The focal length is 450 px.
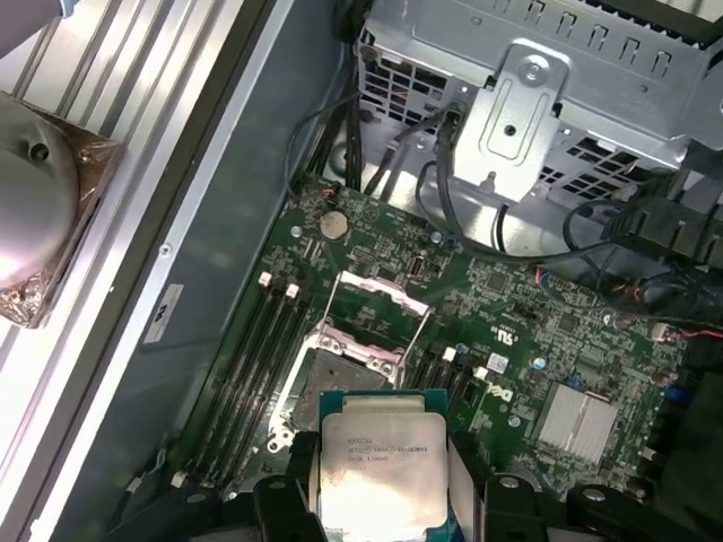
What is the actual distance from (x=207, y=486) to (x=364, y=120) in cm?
28.7

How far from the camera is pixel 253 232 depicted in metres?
0.293

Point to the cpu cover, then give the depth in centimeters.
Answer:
[380, 297], 32.0 centimeters

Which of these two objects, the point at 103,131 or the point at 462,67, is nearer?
the point at 462,67

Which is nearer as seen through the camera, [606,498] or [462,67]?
[606,498]

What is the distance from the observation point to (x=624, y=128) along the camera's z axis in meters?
0.247

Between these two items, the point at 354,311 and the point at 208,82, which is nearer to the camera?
the point at 208,82

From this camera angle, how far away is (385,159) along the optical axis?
0.342m

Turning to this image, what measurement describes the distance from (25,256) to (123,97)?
0.476ft

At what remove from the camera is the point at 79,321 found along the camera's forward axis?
34.8cm

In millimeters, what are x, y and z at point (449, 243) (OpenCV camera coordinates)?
(64, -23, 316)

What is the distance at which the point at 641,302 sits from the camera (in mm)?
314

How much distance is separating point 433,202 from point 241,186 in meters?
0.160

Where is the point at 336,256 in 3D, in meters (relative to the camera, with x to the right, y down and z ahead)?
(-0.016, -0.014, 0.323)

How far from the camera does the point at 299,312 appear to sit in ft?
1.036

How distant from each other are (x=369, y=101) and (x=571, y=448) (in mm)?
280

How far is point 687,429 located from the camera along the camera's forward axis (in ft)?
0.939

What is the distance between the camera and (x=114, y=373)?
0.563 ft
